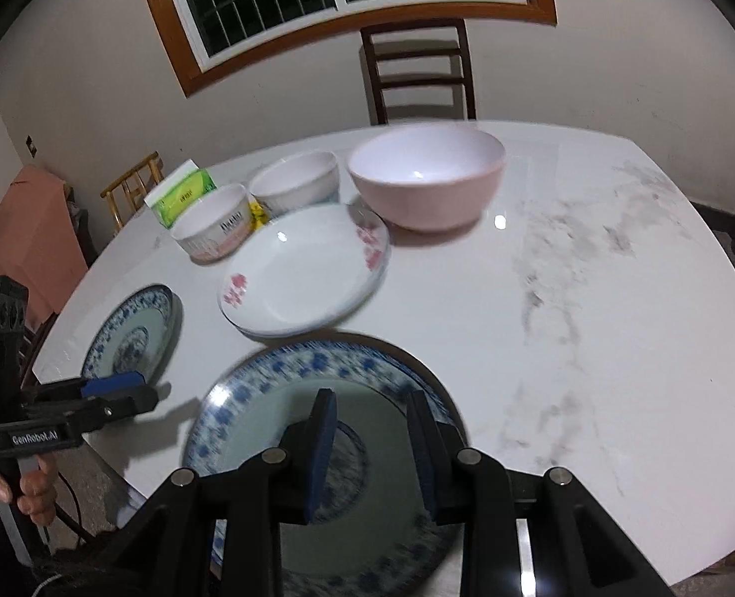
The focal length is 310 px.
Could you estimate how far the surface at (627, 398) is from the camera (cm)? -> ~14.9 cm
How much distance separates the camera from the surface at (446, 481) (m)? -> ~0.068 m
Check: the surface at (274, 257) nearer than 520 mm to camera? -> yes
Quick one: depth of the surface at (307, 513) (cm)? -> ~6.1 cm
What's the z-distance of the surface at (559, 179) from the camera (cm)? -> ~33.1 cm
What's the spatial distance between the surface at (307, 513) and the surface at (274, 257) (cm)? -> ~29.1 cm
